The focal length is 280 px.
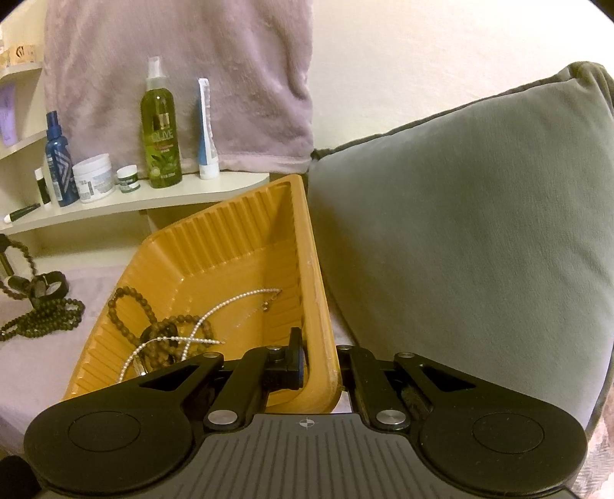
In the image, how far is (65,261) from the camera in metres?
0.363

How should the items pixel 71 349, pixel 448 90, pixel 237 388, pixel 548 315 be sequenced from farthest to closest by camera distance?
pixel 448 90 > pixel 71 349 > pixel 548 315 > pixel 237 388

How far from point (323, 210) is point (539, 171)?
0.217 m

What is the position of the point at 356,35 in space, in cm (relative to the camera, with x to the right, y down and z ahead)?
(7.3, -34.6, 32.3)

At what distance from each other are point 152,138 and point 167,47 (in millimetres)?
130

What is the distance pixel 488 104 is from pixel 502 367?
0.186m

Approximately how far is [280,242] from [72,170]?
322 mm

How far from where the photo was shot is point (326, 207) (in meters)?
0.296

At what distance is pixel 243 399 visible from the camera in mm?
62

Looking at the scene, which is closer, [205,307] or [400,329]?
[400,329]

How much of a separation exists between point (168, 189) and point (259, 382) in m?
0.336

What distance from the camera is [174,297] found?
303 millimetres

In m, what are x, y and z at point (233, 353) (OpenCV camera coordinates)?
(-0.057, 0.067, 0.206)

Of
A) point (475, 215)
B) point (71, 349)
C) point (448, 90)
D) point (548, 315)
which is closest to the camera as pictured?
point (548, 315)

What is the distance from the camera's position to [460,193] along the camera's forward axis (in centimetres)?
16.8

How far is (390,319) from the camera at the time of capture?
0.703 feet

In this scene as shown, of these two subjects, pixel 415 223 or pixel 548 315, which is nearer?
pixel 548 315

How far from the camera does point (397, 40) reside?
33.0 centimetres

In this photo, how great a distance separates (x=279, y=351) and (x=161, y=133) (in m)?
0.332

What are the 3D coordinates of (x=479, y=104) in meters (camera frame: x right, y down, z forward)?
(0.132, -0.124, 0.165)

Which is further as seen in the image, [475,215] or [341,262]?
[341,262]

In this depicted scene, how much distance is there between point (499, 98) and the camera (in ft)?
0.499

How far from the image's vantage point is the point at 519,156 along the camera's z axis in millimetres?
134
